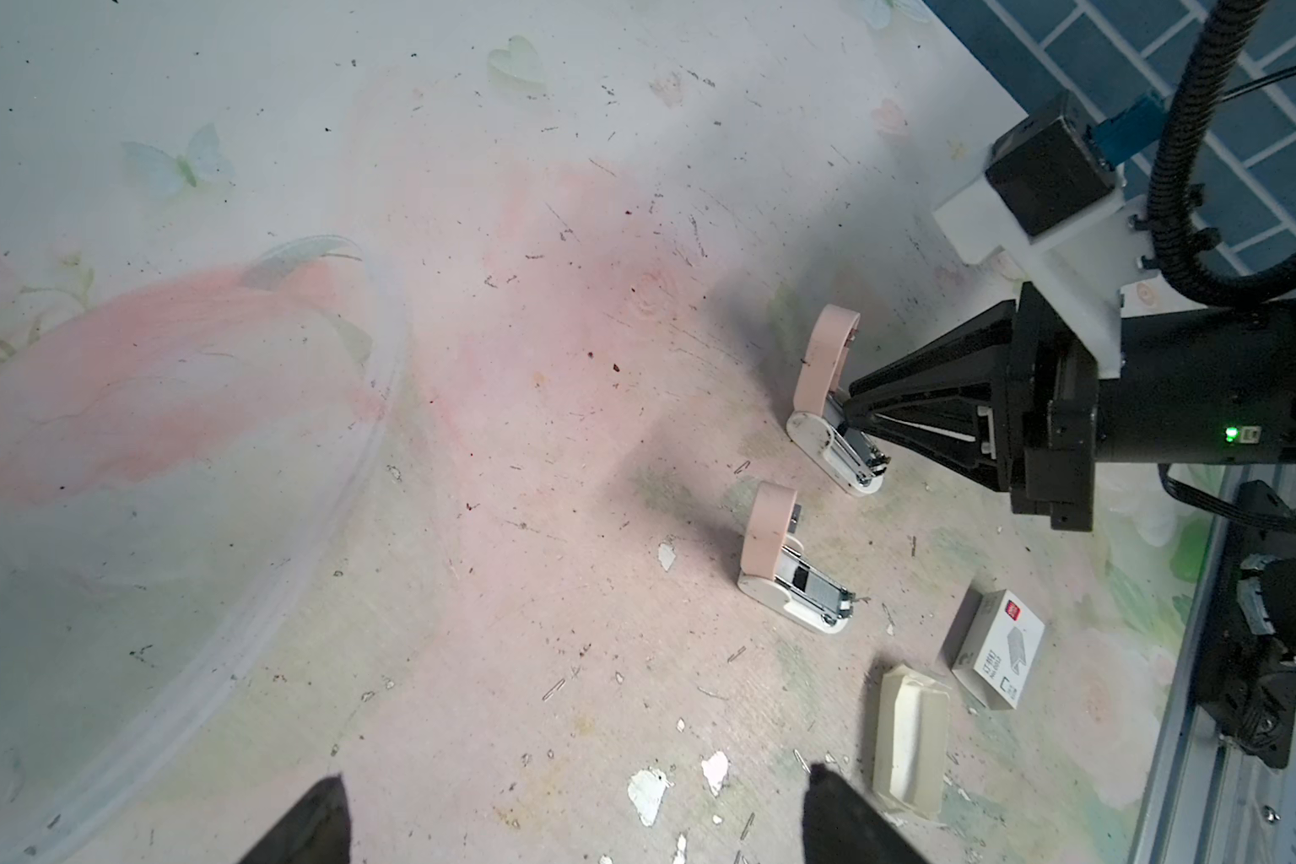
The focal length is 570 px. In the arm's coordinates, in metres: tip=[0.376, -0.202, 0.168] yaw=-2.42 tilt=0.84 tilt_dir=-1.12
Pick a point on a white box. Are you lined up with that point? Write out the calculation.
White box: pixel (1008, 629)
Spot straight below the gripper: (460, 726)
Error right in the picture ~ 0.302 m
Error up in the picture ~ 0.041 m
Picture right, in the arm's axes = (cos(yaw), sin(yaw)) = (cos(-2.42), sin(-2.42)) = (-0.751, -0.661)
Picture up, in the arm's axes = (-sin(yaw), cos(yaw)) = (0.661, -0.751)
Move = error right * picture right + error up * picture up = 0.302 * (-0.751, -0.661) + 0.041 * (0.661, -0.751) = (-0.200, -0.230) m
Goal = tip + move = (0.376, -0.202) + (-0.200, -0.230) = (0.176, -0.432) m
Length of the move = sqrt((-0.200)**2 + (-0.230)**2) = 0.305 m
Lined up (within 0.02 m)? 0.305 >= 0.02, so no
